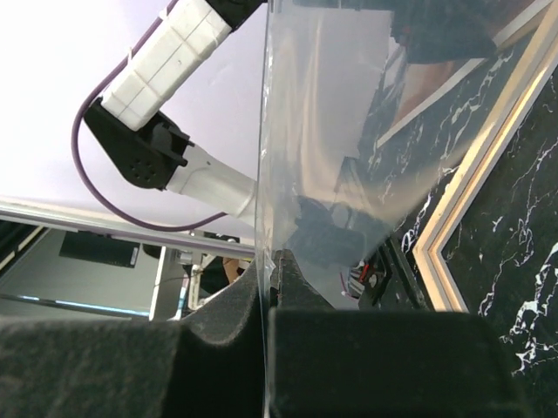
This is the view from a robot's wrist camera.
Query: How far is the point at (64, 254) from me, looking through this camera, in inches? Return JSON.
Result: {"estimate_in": 42.2}
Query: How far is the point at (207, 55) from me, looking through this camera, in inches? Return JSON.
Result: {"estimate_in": 16.3}
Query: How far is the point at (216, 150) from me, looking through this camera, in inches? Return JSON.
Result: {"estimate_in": 34.4}
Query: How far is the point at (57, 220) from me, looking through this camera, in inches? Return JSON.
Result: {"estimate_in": 36.5}
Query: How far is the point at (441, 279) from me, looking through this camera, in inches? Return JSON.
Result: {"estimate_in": 15.2}
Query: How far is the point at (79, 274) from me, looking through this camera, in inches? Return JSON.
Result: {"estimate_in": 125.5}
